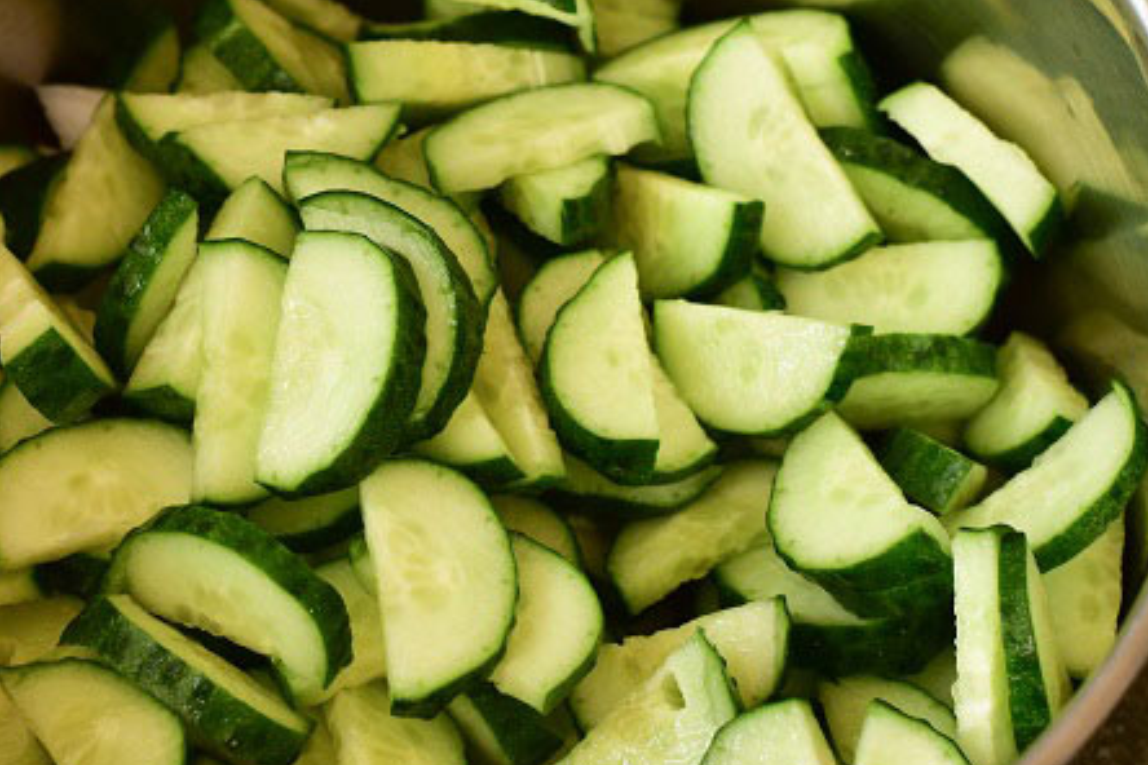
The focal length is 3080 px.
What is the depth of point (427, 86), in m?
0.482
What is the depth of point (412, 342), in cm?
42.9
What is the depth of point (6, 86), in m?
0.505
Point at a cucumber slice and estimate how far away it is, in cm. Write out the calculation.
Position in the image: (233, 368)
Endpoints: (223, 502), (244, 241)
Size in pixels = sqrt((244 - 223)^2 + (502 - 241)^2) = 262 px
Physical size ≈ 3.8 cm
Distance = focal length * physical size / size in pixels = 3080 * 3.8 / 262 = 44.7 cm
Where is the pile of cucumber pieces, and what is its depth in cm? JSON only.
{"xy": [464, 474], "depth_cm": 44.4}
